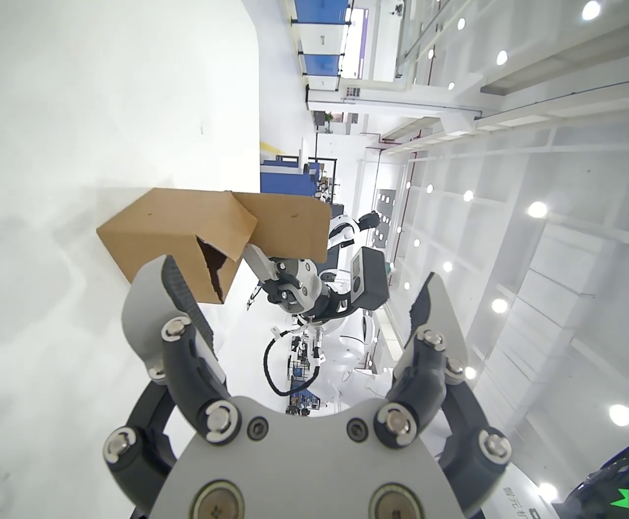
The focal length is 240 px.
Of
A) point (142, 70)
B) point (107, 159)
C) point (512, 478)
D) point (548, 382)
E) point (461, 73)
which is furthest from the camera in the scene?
point (461, 73)

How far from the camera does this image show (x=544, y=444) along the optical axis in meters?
3.384

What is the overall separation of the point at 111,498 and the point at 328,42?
5.777m

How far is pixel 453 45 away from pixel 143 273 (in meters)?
7.565

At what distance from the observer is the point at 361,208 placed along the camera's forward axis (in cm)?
732.2

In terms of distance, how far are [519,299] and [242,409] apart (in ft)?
18.751

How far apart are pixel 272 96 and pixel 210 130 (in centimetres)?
365.5

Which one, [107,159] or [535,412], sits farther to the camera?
[535,412]

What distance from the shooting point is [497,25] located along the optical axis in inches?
147.44

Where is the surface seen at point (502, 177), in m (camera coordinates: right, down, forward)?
(3.889, -1.758, 4.456)

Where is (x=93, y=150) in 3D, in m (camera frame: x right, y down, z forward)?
(-0.155, -0.084, 0.161)

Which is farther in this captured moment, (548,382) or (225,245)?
(548,382)

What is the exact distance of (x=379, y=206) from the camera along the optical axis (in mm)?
7302

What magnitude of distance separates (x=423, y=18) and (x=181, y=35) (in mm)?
7425

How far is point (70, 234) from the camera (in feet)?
0.496

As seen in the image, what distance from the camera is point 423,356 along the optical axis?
0.081 metres

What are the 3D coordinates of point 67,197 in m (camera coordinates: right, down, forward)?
(-0.160, -0.045, 0.147)

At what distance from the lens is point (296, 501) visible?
4.5 cm

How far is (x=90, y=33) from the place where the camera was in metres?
0.141

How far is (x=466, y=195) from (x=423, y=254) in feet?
6.178

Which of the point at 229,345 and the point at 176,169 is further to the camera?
the point at 229,345

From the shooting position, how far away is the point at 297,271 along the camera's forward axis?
0.297m

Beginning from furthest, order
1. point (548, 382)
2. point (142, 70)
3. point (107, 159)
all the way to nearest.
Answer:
1. point (548, 382)
2. point (142, 70)
3. point (107, 159)
